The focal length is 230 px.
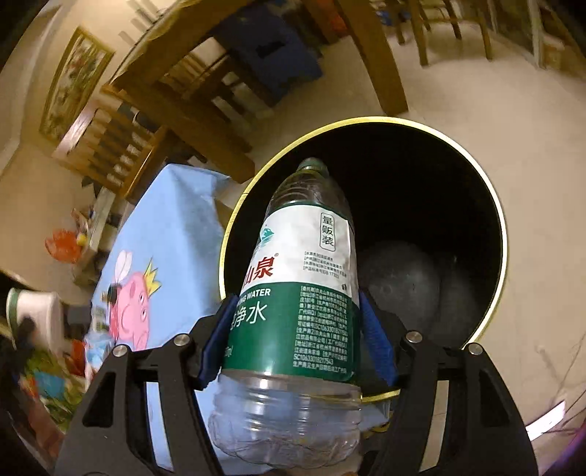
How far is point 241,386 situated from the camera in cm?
6.9

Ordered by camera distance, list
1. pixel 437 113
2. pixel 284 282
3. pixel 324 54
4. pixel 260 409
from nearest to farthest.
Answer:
pixel 260 409 < pixel 284 282 < pixel 437 113 < pixel 324 54

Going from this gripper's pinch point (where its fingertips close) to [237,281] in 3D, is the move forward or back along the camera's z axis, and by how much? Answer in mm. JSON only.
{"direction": "forward", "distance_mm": 68}

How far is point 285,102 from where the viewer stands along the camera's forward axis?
3.844 ft

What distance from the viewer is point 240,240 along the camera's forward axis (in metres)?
0.21

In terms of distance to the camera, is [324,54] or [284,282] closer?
[284,282]

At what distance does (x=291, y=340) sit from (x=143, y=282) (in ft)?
0.96

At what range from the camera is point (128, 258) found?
1.096ft

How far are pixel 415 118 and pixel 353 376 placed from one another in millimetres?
886

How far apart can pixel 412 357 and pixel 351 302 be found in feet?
0.13

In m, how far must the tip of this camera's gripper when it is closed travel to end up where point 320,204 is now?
0.06

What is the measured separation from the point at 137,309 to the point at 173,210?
0.16 metres

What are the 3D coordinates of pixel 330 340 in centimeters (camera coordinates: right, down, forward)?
(1.4, 4.2, 8.2)

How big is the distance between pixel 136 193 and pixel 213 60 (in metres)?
1.57

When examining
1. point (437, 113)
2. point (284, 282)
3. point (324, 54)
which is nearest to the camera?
point (284, 282)

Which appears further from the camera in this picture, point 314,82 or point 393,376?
point 314,82

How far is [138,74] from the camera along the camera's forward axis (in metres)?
0.45

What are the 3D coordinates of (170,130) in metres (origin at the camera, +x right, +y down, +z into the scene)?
(-0.508, -0.426, 0.736)

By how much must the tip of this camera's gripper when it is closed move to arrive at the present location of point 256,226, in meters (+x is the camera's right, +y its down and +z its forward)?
(-0.040, -0.046, 0.088)

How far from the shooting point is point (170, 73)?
995 millimetres

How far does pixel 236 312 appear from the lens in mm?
99

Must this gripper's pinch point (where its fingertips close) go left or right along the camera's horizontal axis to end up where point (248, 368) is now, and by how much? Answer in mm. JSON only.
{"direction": "left", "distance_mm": 19}

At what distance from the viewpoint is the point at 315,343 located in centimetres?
7.9

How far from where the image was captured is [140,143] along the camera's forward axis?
0.97 m

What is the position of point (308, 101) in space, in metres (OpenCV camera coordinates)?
(0.069, -0.721, 1.056)

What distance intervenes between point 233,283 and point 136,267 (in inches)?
9.06

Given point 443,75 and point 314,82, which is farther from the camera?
point 314,82
